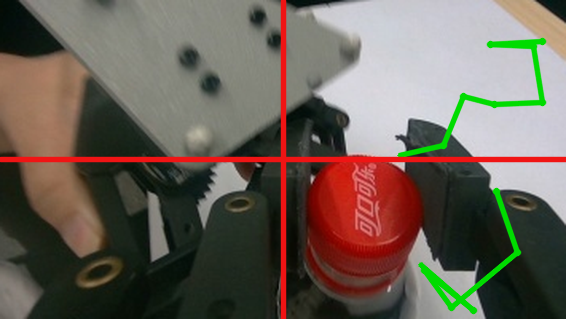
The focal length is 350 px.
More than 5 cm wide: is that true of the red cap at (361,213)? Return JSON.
{"value": false}
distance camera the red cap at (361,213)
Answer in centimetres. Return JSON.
{"value_cm": 9.7}
